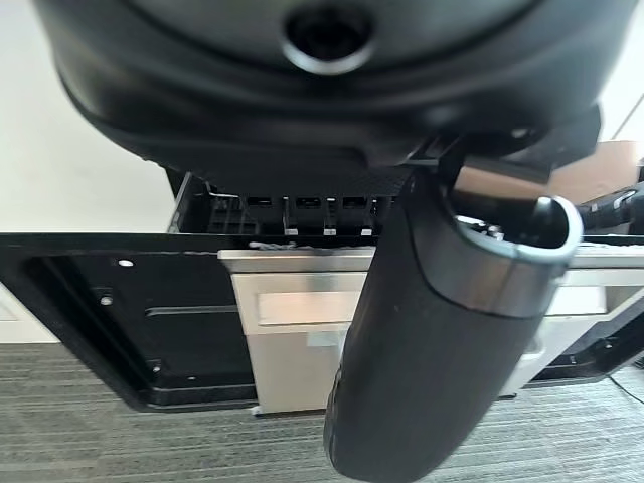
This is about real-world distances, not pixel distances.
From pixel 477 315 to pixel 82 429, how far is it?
2.915 feet

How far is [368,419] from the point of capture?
0.08 meters

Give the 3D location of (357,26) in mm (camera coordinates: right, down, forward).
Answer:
(3, -30, 41)

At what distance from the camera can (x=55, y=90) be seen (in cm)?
35.6

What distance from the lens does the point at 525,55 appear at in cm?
4.3

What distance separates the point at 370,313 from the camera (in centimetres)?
7.0

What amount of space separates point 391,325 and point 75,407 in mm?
897

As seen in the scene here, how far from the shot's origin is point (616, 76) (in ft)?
1.47

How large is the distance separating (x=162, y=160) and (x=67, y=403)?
0.90m

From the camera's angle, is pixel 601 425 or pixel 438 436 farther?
pixel 601 425

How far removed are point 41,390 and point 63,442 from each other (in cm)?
14.1

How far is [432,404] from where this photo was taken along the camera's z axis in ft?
0.22

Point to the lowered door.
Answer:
[151,313]

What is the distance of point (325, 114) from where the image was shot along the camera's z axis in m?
0.05

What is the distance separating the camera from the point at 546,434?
2.393 feet

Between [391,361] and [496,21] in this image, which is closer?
[496,21]

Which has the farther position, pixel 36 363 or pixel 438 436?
pixel 36 363

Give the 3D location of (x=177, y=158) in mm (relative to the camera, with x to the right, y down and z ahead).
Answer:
(-31, -18, 60)
